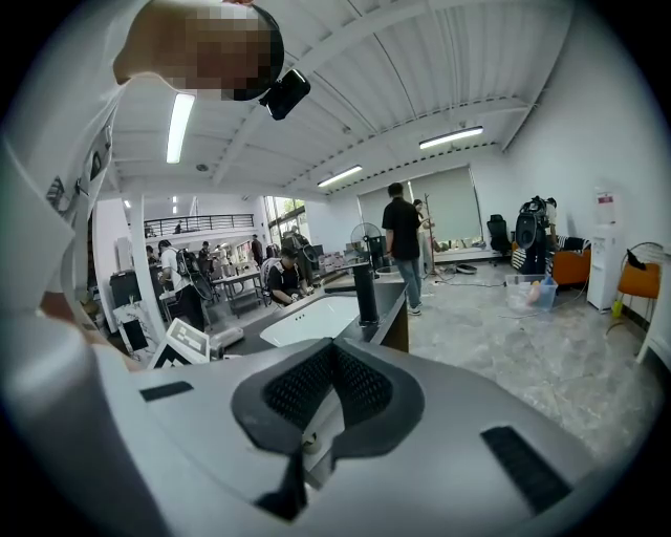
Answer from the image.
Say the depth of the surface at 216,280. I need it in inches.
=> around 115.4 inches
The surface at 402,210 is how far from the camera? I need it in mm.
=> around 1621 millimetres
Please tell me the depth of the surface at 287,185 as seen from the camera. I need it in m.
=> around 3.842 metres
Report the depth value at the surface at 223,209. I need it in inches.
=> around 191.3 inches
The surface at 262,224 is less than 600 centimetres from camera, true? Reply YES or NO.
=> YES
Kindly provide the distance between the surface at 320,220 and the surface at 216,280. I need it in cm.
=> around 393.5 centimetres
